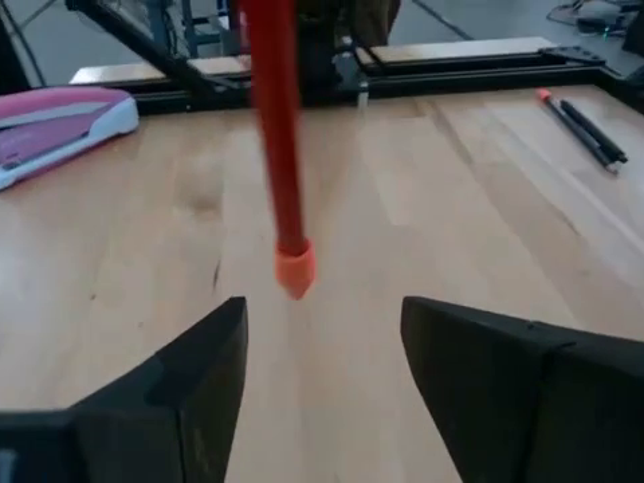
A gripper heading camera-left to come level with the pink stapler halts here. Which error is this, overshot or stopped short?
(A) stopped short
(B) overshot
A
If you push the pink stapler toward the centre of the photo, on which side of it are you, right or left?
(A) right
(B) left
B
